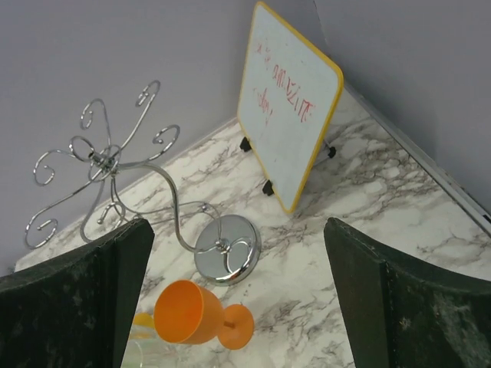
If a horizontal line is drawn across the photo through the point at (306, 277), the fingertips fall above it.
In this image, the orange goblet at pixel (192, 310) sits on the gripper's left.
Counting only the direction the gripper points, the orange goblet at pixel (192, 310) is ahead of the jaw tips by 2.6 inches.
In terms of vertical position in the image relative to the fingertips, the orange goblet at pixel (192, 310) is further down.
